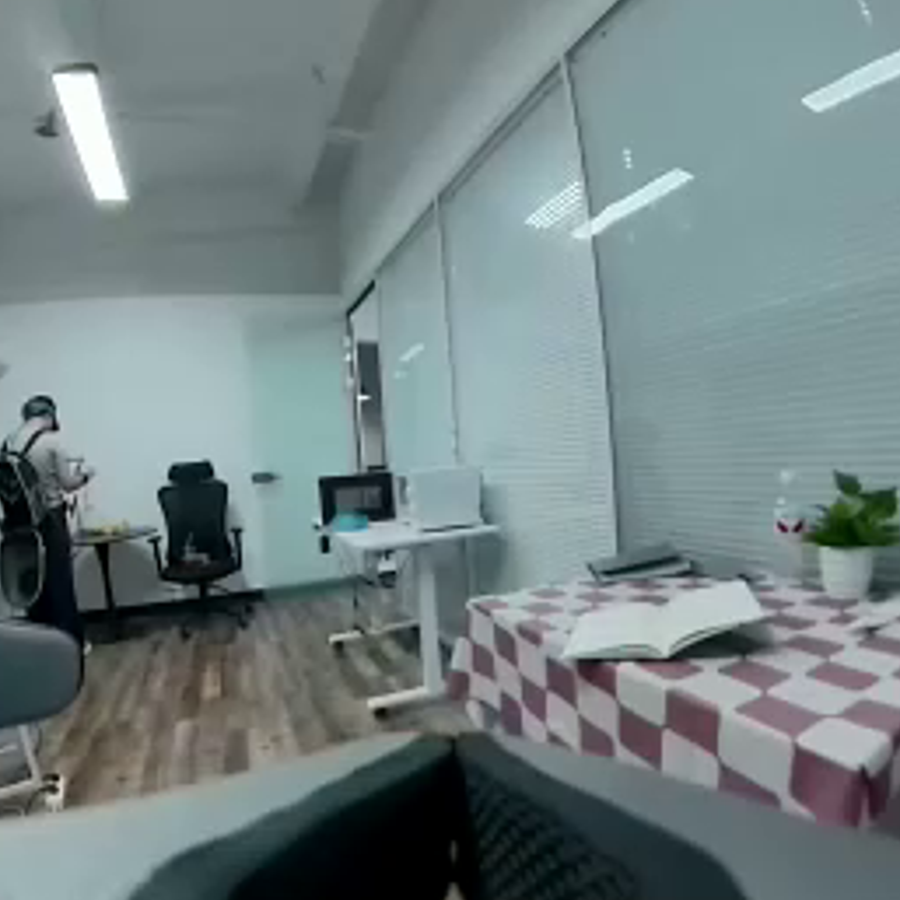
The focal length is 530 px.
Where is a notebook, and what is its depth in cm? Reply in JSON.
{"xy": [674, 618], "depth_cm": 76.0}
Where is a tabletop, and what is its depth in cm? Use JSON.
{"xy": [817, 705], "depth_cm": 49.5}
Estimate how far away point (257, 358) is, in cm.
404.3
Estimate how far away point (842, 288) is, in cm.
88.3
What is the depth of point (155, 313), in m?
3.75
